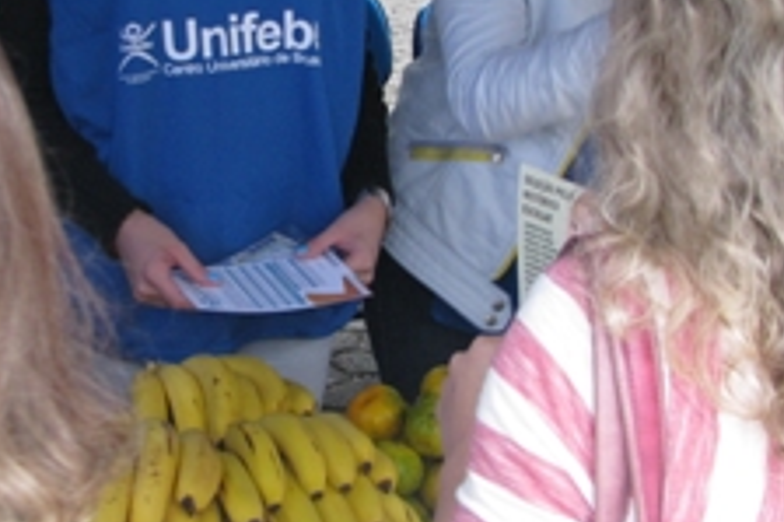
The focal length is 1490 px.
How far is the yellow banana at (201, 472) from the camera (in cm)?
196.1
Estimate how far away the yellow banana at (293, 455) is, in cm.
205.7
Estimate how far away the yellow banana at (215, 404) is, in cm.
221.9
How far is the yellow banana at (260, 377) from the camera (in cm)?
232.0
